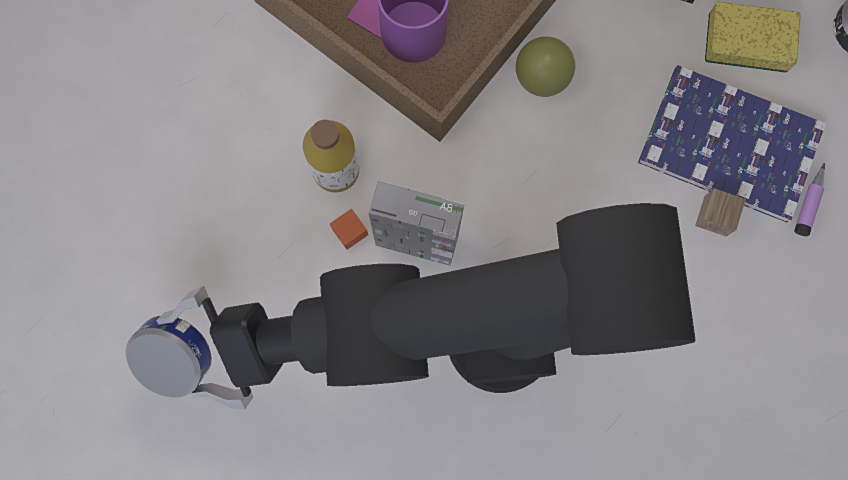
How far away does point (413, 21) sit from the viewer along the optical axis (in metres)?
1.242

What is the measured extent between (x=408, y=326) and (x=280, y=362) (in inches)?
6.73

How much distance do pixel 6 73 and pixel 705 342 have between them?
0.923m

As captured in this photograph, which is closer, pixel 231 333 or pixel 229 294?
pixel 231 333

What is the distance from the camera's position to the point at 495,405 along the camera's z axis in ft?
3.802

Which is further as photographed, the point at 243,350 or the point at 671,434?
the point at 671,434

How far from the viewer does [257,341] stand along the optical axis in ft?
3.180

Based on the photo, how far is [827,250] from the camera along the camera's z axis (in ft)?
3.929

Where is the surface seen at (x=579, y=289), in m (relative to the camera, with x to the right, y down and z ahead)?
(0.119, 0.038, 0.755)

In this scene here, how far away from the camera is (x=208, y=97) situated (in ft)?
4.042

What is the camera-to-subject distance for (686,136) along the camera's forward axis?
3.969 feet

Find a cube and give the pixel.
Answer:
(720, 212)

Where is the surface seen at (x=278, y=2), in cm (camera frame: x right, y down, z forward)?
(-17.5, -28.6, 118.6)

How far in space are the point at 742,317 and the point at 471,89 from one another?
1.390 ft

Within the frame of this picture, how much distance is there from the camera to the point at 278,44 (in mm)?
1246

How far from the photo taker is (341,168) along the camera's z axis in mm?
1116

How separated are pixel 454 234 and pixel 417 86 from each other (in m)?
0.286

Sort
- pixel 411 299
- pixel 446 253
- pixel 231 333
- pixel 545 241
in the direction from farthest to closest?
pixel 545 241, pixel 446 253, pixel 231 333, pixel 411 299

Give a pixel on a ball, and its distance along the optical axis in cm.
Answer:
[545,66], 116.8 cm
